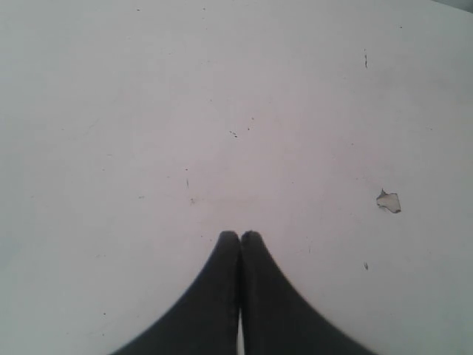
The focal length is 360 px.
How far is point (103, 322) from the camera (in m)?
0.205
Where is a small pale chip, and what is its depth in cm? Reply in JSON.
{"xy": [388, 201], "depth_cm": 30.8}
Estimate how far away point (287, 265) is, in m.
0.249
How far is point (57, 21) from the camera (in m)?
0.379
